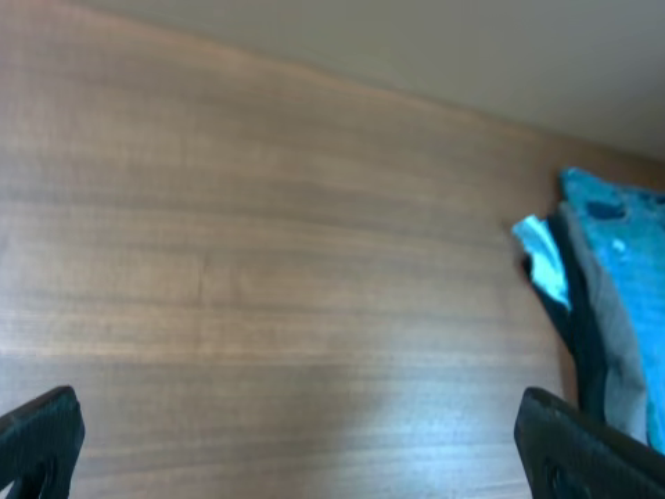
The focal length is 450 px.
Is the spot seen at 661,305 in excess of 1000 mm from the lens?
no
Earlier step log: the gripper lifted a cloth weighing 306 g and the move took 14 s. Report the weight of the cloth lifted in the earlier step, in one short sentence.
The cloth weighed 306 g.
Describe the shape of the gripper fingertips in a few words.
Angular with blunt, rounded tips
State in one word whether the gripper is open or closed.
Open
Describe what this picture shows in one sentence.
A gripper's two dark fingers are spread above a brown wood-grain surface, with a pile of blue, black and grey fabric at the right edge.
